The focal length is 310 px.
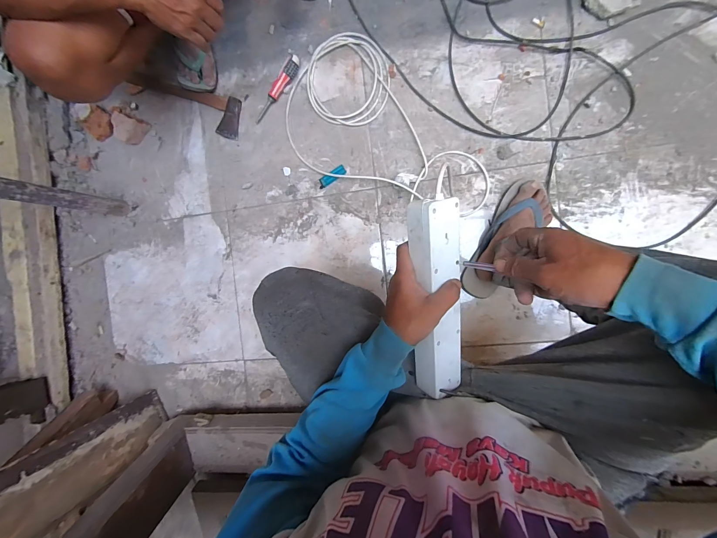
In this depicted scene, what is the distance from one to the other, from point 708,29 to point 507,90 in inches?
15.25

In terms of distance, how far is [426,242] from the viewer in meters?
0.359

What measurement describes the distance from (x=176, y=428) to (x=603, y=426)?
86.7 cm

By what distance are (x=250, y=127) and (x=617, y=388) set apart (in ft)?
2.864

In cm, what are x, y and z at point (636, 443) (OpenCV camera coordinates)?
(32.4, 20.4, 36.5)

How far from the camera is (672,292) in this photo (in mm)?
229

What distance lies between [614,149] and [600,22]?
26.6 centimetres

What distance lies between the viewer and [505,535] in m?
0.224

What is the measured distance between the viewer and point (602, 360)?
1.222 ft

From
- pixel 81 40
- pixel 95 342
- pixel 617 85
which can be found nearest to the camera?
pixel 81 40

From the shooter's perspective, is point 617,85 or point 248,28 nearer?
point 617,85

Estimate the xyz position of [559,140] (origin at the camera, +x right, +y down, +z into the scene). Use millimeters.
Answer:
(439, -282, 683)

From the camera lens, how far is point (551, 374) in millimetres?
411

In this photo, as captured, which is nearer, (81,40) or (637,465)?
(637,465)

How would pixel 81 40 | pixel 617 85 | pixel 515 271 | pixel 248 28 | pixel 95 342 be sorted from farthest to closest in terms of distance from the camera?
pixel 95 342, pixel 248 28, pixel 617 85, pixel 81 40, pixel 515 271

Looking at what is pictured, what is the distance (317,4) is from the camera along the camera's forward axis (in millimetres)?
760

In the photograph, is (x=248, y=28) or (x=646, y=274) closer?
(x=646, y=274)

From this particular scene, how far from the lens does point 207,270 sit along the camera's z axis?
836mm

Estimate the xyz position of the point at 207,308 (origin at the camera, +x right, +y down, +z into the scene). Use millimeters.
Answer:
(-409, 108, 845)

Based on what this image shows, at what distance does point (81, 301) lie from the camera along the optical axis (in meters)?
0.917

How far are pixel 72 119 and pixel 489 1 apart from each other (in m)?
1.107

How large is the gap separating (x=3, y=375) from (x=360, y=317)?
1.229 meters

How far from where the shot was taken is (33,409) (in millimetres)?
807
